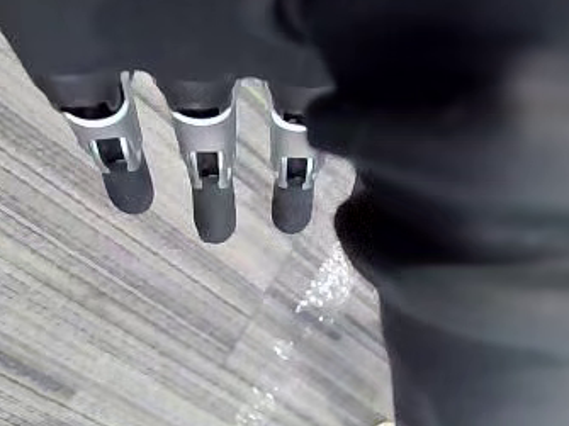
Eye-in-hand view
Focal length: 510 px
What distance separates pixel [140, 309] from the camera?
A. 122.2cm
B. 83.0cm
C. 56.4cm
C
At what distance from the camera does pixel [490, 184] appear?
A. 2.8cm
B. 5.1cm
B
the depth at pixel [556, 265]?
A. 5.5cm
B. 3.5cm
A
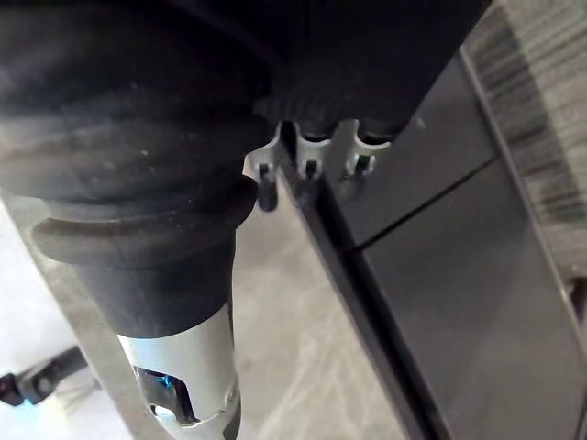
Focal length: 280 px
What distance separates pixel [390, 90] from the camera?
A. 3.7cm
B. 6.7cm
B
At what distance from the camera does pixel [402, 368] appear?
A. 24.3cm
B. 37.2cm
A
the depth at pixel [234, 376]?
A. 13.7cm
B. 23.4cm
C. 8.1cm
C
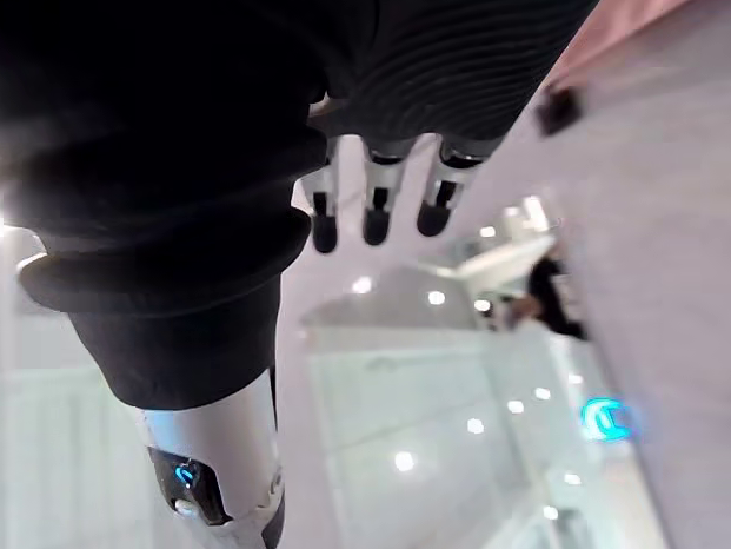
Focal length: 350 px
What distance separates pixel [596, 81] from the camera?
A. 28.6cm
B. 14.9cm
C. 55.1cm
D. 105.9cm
C
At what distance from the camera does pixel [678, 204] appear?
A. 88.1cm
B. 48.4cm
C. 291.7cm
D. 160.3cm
B
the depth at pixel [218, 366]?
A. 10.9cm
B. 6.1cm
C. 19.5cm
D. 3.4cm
B
